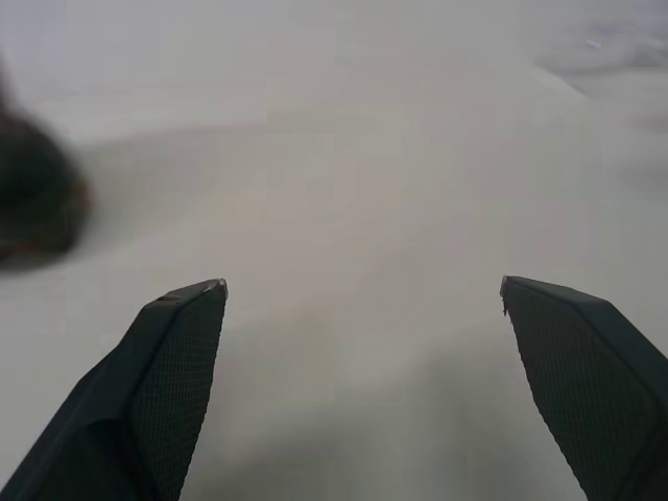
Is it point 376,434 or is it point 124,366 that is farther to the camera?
point 376,434

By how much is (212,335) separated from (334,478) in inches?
1.72

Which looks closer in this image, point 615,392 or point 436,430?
point 615,392

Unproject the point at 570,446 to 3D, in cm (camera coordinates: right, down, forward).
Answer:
(4.3, 3.6, 7.4)

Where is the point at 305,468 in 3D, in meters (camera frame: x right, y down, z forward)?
(-0.007, 0.050, 0.094)

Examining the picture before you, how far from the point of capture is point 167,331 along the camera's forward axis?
69mm

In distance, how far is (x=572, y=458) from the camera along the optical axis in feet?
0.241

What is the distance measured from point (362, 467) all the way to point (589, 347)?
60mm

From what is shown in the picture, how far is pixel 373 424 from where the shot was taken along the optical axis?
10.9 cm

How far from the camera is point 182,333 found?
0.243 feet

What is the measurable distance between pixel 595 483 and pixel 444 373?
0.050m

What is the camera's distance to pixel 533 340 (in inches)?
3.41

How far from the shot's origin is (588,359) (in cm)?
6.9

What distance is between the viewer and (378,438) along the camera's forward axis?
106mm

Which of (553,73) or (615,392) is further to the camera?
(553,73)

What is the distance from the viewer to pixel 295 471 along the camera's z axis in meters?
0.092

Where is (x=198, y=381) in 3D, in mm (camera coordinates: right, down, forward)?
(-27, 26, 81)

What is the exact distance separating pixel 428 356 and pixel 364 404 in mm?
23

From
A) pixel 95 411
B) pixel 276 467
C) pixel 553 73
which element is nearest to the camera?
pixel 95 411

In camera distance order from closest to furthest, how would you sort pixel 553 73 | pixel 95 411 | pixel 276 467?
pixel 95 411, pixel 276 467, pixel 553 73

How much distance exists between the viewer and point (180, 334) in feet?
0.239
